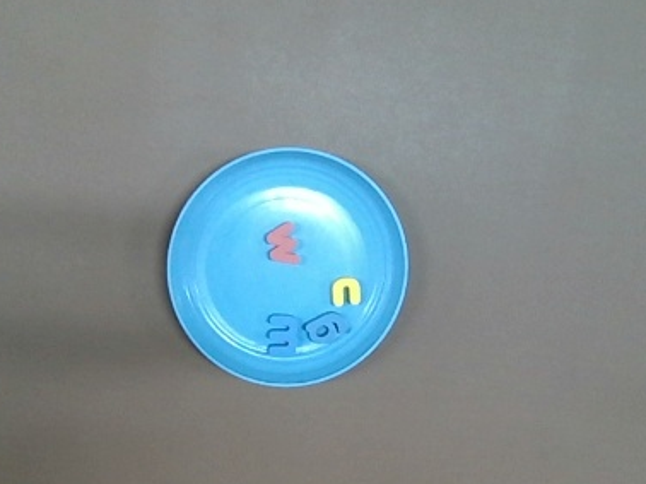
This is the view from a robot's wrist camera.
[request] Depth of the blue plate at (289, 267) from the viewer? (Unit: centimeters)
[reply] 56.3 cm
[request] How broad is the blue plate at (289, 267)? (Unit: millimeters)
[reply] 199 mm
